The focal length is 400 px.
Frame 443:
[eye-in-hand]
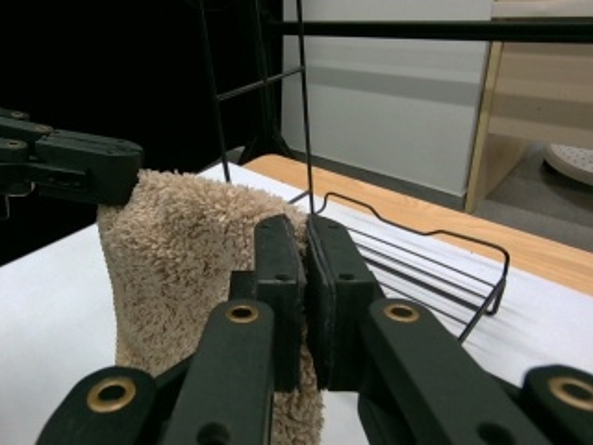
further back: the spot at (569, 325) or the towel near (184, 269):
the spot at (569, 325)
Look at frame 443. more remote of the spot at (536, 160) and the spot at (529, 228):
the spot at (536, 160)
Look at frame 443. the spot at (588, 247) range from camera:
137 cm
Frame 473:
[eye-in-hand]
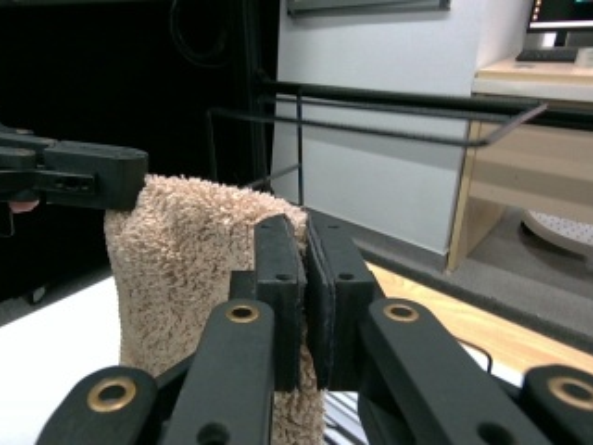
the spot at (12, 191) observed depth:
15 cm
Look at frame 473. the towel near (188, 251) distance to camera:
17 cm
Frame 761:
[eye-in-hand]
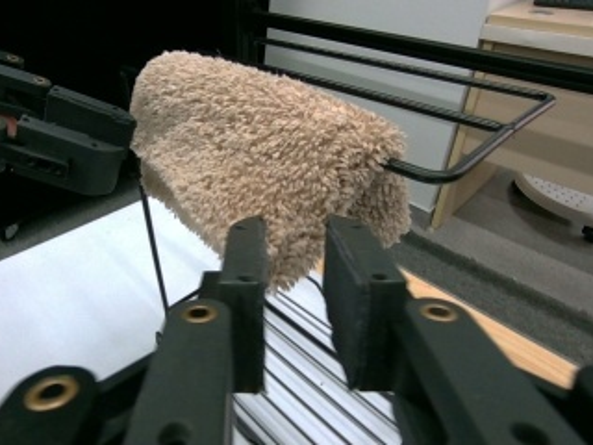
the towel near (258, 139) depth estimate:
15 cm
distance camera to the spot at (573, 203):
156 cm
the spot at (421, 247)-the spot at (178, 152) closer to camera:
the spot at (178, 152)
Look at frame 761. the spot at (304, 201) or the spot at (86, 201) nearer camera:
the spot at (304, 201)
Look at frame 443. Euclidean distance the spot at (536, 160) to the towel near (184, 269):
207 cm
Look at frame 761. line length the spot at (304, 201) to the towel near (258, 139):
3 cm
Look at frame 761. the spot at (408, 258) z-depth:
144 cm
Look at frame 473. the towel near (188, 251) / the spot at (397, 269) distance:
154 cm
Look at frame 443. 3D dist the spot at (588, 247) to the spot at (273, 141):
112 cm
